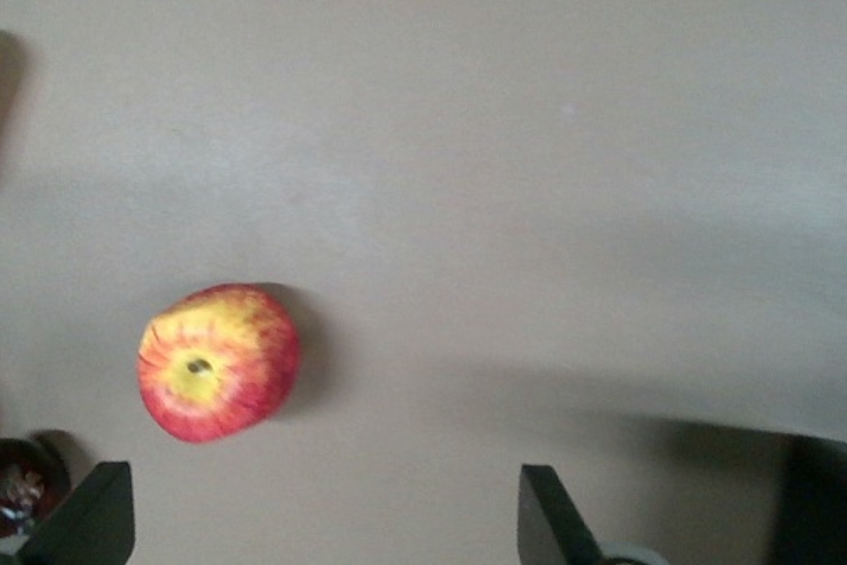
<question>Judging by the picture, is the streaked red-and-yellow apple right of the gripper or left of it?</question>
<answer>left</answer>
<question>Is the small dark maroon fruit at (4,489) sitting left or right of the streaked red-and-yellow apple in the photo?</question>
<answer>left</answer>
<question>What vertical direction in the picture is the streaked red-and-yellow apple from the small dark maroon fruit at (4,489), up or down?</question>
<answer>up</answer>
